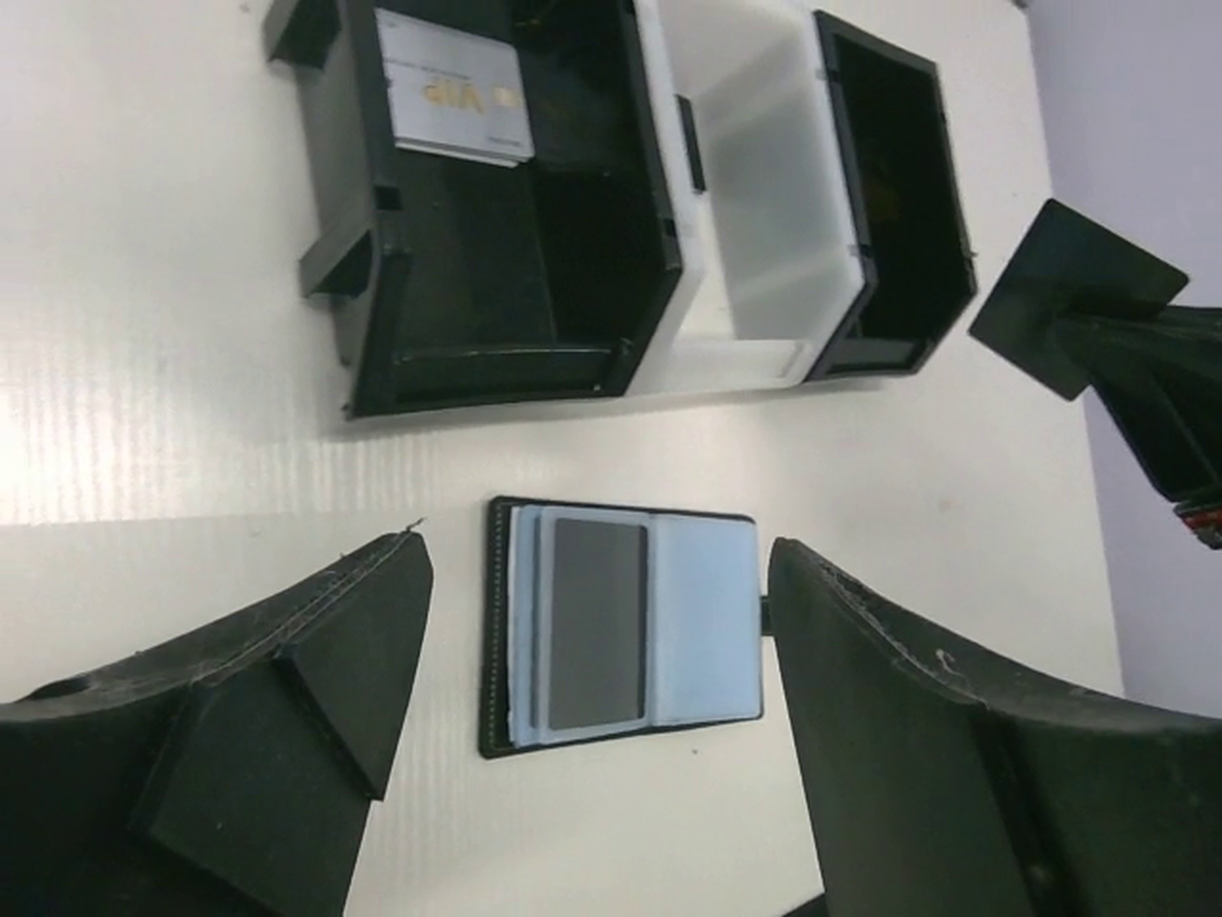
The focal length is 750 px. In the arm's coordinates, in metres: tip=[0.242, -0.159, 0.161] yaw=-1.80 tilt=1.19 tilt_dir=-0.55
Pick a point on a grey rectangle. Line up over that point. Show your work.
Grey rectangle: pixel (600, 577)
Going straight down, the gripper lands at: (347, 571)
Error right in the image ≈ 0.105 m
Error up in the image ≈ 0.001 m
Image right, in the arm's axes = (cos(yaw), sin(yaw)) = (cos(-1.80), sin(-1.80)) = (-0.227, -0.974)
Image up, in the arm's axes = (-sin(yaw), cos(yaw)) = (0.974, -0.227)
Move = error right × image right + error up × image up = 0.105 × (-0.227, -0.974) + 0.001 × (0.974, -0.227) = (-0.023, -0.102) m
New position = tip + move = (0.242, -0.159) + (-0.023, -0.102) = (0.219, -0.261) m
Length of the move = √((-0.023)² + (-0.102)²) = 0.105 m
Already lined up (within 0.02 m)? 0.105 ≥ 0.02, so no
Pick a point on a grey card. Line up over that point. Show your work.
Grey card: pixel (455, 81)
Going straight down, the gripper lands at: (347, 571)
Error right in the image ≈ 0.025 m
Error up in the image ≈ 0.208 m
Image right, in the arm's axes = (cos(yaw), sin(yaw)) = (cos(-1.80), sin(-1.80)) = (-0.227, -0.974)
Image up, in the arm's axes = (-sin(yaw), cos(yaw)) = (0.974, -0.227)
Move = error right × image right + error up × image up = 0.025 × (-0.227, -0.974) + 0.208 × (0.974, -0.227) = (0.197, -0.072) m
New position = tip + move = (0.242, -0.159) + (0.197, -0.072) = (0.439, -0.231) m
Length of the move = √(0.197² + (-0.072)²) = 0.210 m
Already lined up (within 0.02 m)? 0.210 ≥ 0.02, so no
